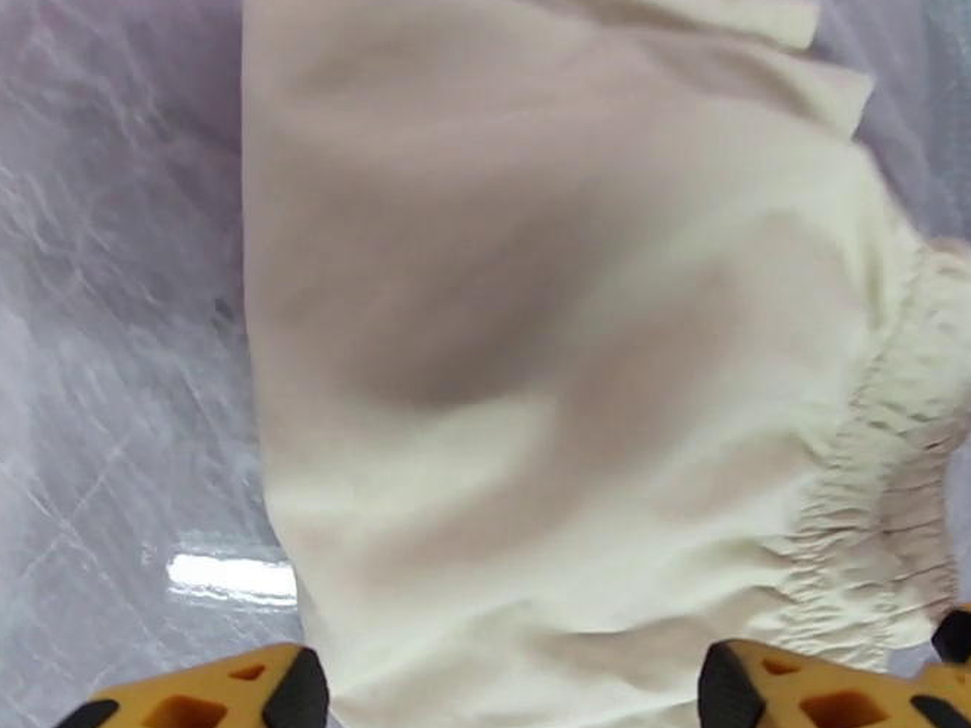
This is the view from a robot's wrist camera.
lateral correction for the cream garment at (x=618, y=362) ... Right: 22 millimetres
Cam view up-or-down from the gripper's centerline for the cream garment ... Up
